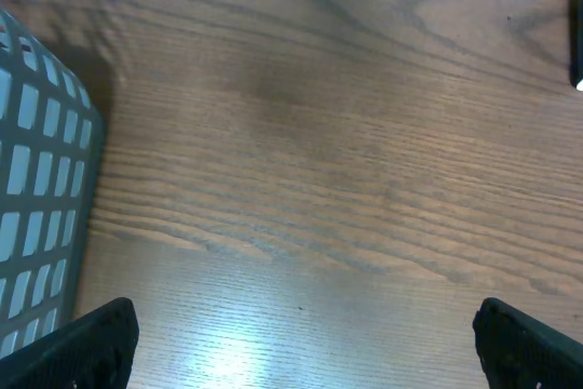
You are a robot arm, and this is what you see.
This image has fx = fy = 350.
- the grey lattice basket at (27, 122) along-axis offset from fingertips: 11 centimeters
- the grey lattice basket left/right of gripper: left
